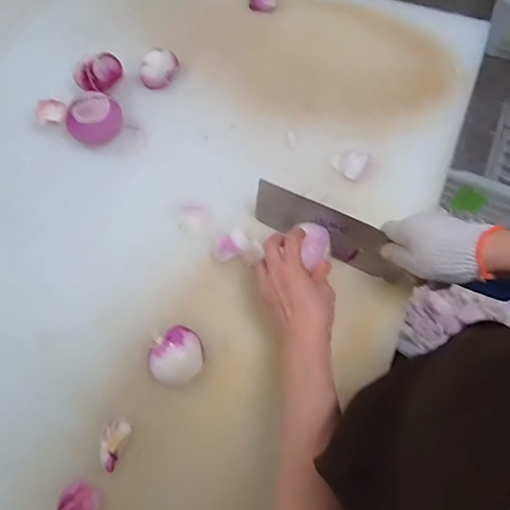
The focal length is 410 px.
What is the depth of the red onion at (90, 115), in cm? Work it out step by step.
Edge pixels: (65, 119), (123, 119)
Real size ≈ 8.9 cm
Size in the image = 123 - 65 = 58 px
Distance from the camera = focal length * real size / size in the image = 410 * 8.9 / 58 = 62.9 cm
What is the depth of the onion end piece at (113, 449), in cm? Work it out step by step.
Edge pixels: (125, 420), (103, 468)
Real size ≈ 6.0 cm
Size in the image = sqrt((125 - 103)^2 + (468 - 420)^2) = 53 px
Distance from the camera = focal length * real size / size in the image = 410 * 6.0 / 53 = 46.4 cm
